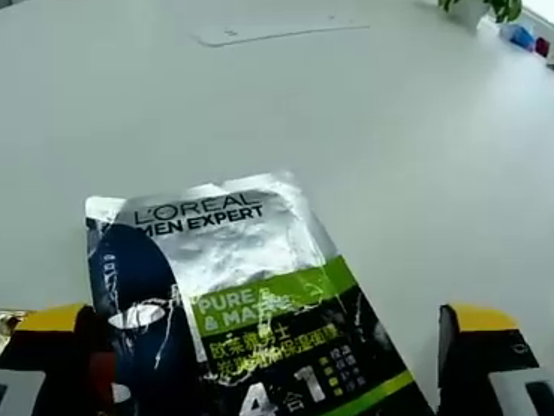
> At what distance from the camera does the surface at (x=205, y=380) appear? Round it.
Maybe 11cm.
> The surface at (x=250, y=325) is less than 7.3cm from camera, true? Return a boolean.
false
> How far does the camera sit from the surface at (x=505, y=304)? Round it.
14cm, roughly.
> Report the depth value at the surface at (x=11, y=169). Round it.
About 16cm from the camera.
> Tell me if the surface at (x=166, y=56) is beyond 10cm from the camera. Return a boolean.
true
